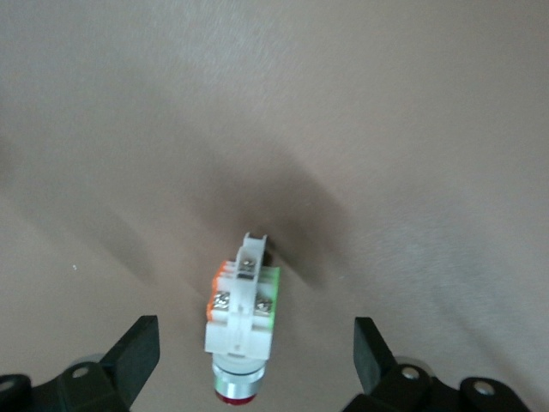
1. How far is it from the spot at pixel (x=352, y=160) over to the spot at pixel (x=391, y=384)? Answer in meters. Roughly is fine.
Roughly 0.10 m in a straight line.
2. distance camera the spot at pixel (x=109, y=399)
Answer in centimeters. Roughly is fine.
Approximately 8 cm.
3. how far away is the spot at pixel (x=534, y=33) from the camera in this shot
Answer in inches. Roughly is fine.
It's about 6 in away.
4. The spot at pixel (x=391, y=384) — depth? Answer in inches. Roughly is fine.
The spot at pixel (x=391, y=384) sits about 4 in away.
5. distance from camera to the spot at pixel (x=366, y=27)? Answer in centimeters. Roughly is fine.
I'd say 15 cm.
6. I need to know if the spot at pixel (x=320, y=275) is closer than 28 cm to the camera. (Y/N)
Y
